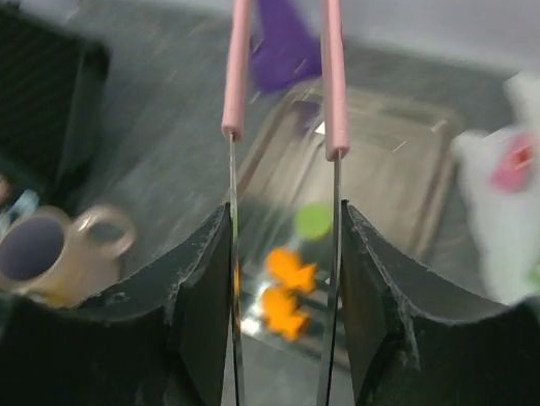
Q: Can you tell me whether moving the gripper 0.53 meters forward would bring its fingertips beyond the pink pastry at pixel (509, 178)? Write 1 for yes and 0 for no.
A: 1
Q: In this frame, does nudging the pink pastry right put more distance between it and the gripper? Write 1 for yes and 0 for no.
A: 1
